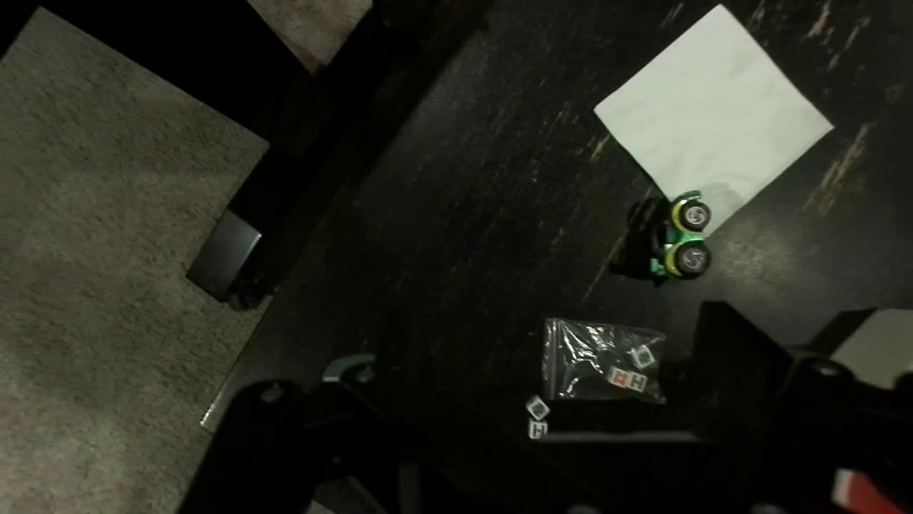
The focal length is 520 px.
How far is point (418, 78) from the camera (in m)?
0.526
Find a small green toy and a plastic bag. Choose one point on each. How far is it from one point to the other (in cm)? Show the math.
Small green toy: at (680, 261), depth ~ 44.9 cm
Plastic bag: at (600, 359), depth ~ 50.1 cm
Offset in the image plane ~ 10.8 cm
Depth offset = 50.1 - 44.9 = 5.2 cm
Straight-line distance = sqrt(offset in the image plane**2 + depth offset**2) = sqrt(10.8**2 + 5.2**2) = 12.0 cm
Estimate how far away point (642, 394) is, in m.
0.499
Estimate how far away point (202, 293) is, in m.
0.977
